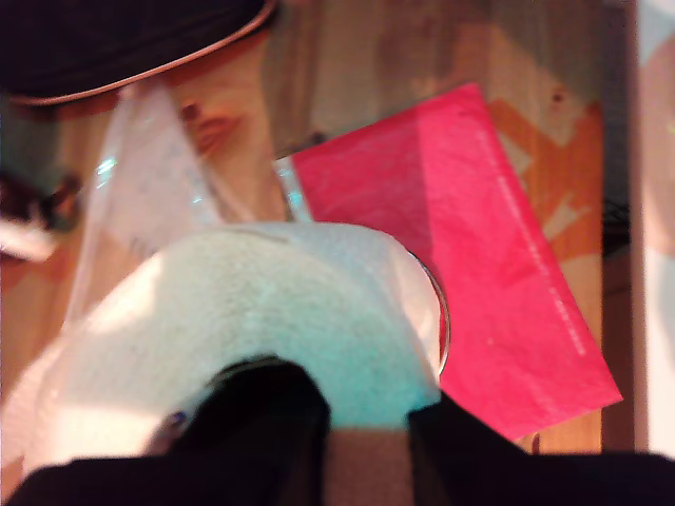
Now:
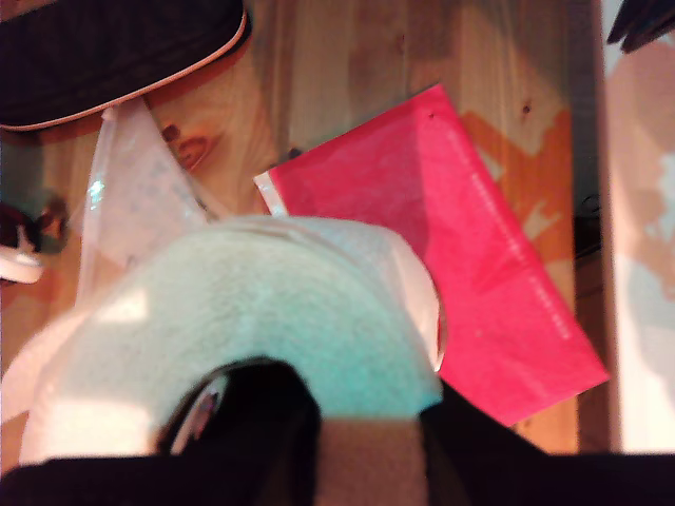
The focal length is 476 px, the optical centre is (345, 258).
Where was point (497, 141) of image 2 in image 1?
[525, 131]
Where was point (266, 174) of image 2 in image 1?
[285, 160]
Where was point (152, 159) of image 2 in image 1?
[170, 139]
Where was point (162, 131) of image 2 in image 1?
[182, 110]
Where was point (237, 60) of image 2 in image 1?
[262, 40]
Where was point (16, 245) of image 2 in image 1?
[27, 221]
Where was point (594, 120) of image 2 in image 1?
[625, 113]
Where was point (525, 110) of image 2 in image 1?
[556, 99]
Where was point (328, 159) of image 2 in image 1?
[351, 144]
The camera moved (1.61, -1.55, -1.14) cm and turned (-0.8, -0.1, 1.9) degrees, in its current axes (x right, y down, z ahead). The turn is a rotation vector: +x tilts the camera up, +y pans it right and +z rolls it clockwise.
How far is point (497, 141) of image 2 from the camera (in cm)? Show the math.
Same point in image 1: (525, 131)
Lens distortion: small
With the camera's turn undone = (525, 131) rotated by (0.8, 0.1, -1.9) degrees = (522, 118)
Disparity in x = 522 - 497 = 25 px
Pixels from centre = 522 - 345 = 177 px
Depth = (focal length × move right - pixels from centre × move ahead) / disparity = (476 × 1.61 - 177 × (-1.14)) / 25 = (766.36 - (-201.78)) / 25 = 968.14 / 25 = 38.7 cm
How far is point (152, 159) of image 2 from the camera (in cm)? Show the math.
Same point in image 1: (170, 139)
Lens distortion: small
With the camera's turn undone = (170, 139) rotated by (0.8, 0.1, -1.9) degrees = (166, 138)
Disparity in y = 138 - 159 = -21 px
Pixels from centre = 138 - 258 = -120 px
Depth = (focal length × move down - pixels from centre × move ahead) / disparity = (476 × (-1.55) - (-120) × (-1.14)) / (-21) = (-737.8 - 136.8) / (-21) = -874.6 / (-21) = 41.6 cm
